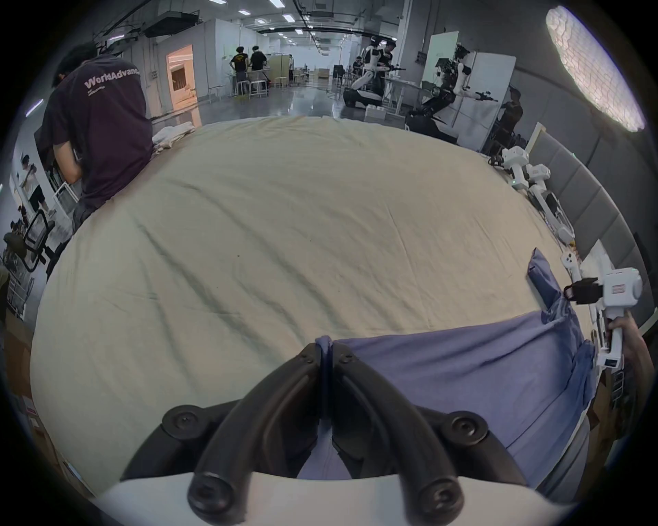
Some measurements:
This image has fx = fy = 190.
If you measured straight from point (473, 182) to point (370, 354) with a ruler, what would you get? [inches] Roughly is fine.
~23 inches.

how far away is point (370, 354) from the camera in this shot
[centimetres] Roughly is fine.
~16 centimetres.

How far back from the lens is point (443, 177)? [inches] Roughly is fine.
~16 inches.

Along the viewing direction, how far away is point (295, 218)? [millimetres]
~259 millimetres.

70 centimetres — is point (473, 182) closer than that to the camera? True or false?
True.

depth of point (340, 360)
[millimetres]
~86 millimetres.

